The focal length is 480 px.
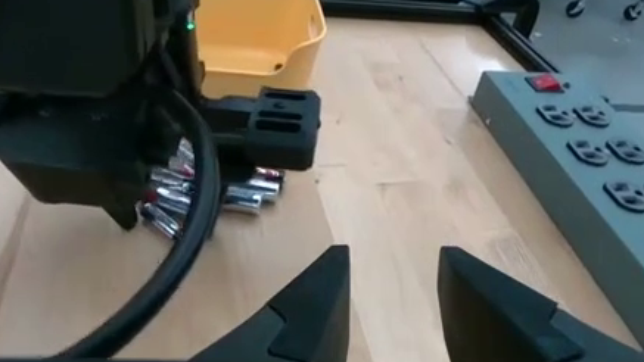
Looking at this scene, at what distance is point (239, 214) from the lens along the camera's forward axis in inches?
12.81

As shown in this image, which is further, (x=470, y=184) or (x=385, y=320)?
(x=470, y=184)

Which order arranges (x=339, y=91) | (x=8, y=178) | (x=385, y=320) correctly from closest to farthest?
(x=385, y=320)
(x=8, y=178)
(x=339, y=91)

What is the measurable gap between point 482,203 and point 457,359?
0.294 meters

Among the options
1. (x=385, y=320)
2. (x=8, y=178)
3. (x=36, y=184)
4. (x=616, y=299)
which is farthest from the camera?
(x=8, y=178)

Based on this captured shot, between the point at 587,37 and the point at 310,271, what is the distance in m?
3.459

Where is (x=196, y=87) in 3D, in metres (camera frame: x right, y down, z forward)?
(-0.062, -0.046, 0.241)

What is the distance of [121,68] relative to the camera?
0.453ft

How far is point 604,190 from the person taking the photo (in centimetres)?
33.2

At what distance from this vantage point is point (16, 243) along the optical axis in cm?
28.5

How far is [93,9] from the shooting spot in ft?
0.421

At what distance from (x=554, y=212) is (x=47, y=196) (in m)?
0.329

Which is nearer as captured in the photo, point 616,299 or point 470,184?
point 616,299

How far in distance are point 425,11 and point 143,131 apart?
51.1 centimetres

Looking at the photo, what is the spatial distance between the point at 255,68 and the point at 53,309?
286 mm

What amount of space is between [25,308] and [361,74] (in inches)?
13.98

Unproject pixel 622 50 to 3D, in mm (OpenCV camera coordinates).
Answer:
(1886, -818, 2865)

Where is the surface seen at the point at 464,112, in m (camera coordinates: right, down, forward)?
(0.141, -0.067, 0.463)

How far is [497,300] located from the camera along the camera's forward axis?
7.5 centimetres

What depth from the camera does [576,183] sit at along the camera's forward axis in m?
0.336

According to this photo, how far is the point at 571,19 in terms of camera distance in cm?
313.8

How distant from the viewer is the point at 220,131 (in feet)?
0.829

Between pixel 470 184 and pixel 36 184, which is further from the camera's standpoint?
pixel 470 184
